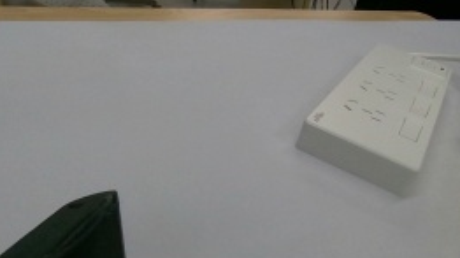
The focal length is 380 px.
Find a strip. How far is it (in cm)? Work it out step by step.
Position in the image: (380, 118)
Edges: (334, 90), (430, 134)
Apparent span = sqrt((430 - 334)^2 + (134 - 90)^2) = 106 px
Real span: about 8.1 cm
Depth = focal length * real span / apparent span = 380 * 8.1 / 106 = 29.0 cm
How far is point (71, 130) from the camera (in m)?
0.253
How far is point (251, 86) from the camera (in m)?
0.341
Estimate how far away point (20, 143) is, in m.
0.236
